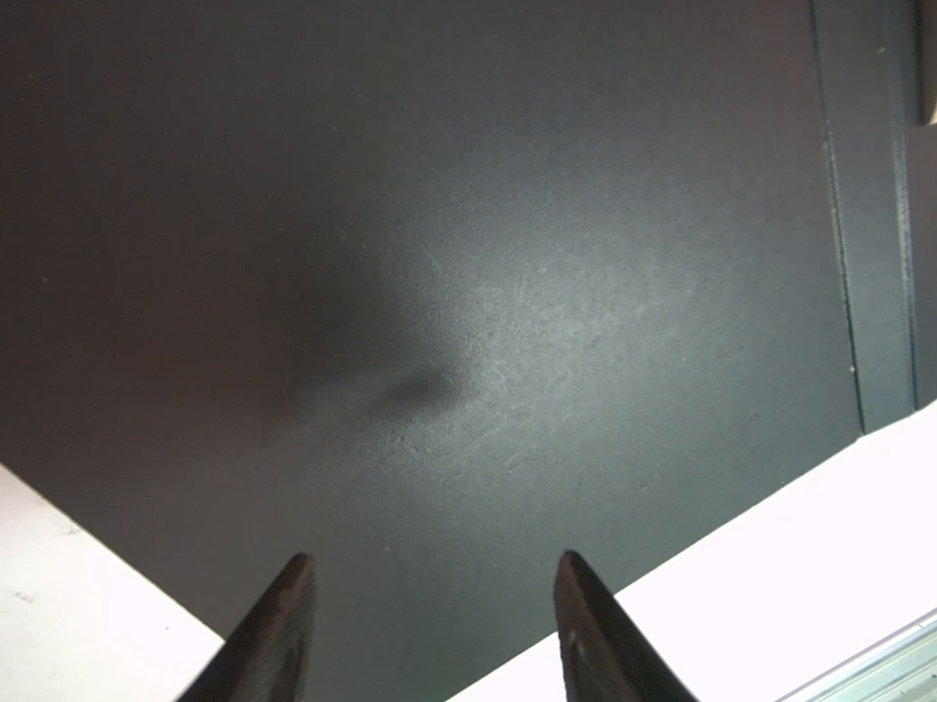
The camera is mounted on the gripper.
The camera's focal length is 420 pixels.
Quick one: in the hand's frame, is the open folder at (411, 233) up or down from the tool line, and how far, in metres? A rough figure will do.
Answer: Up by 0.06 metres
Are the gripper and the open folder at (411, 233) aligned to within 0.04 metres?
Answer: No
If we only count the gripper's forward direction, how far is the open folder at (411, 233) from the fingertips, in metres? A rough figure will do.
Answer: Approx. 0.05 metres
